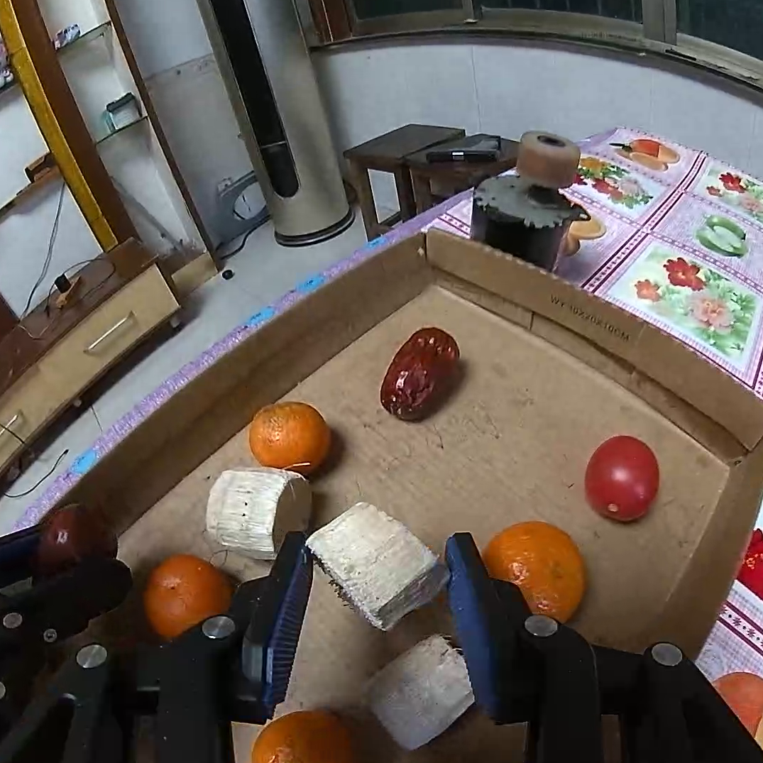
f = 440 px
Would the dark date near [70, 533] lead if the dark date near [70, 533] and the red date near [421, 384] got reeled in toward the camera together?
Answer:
Yes
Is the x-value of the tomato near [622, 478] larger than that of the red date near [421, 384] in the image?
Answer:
Yes
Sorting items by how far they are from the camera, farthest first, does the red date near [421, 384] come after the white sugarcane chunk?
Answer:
No
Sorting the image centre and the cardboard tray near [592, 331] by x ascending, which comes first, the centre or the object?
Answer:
The centre
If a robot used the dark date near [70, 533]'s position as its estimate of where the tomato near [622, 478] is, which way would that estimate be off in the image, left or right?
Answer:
Left
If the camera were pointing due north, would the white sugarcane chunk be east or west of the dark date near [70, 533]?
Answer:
East
